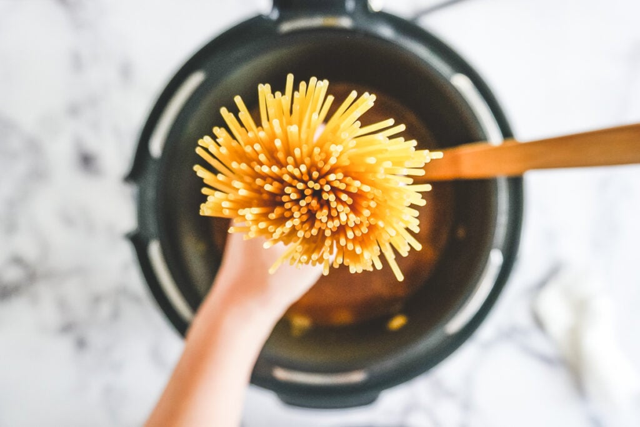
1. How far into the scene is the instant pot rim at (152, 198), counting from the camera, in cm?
The camera is 56.9 centimeters from the instant pot rim at (152, 198).
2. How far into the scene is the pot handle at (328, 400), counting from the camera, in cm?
The camera is 56.6 centimeters from the pot handle at (328, 400).
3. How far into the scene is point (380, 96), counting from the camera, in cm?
The camera is 59.9 centimeters from point (380, 96).
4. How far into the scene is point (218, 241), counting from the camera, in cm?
The camera is 61.4 centimeters from point (218, 241).
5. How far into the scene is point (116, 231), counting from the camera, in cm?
The camera is 67.8 centimeters from point (116, 231).
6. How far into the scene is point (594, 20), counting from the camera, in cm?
The camera is 68.2 centimeters from point (594, 20).
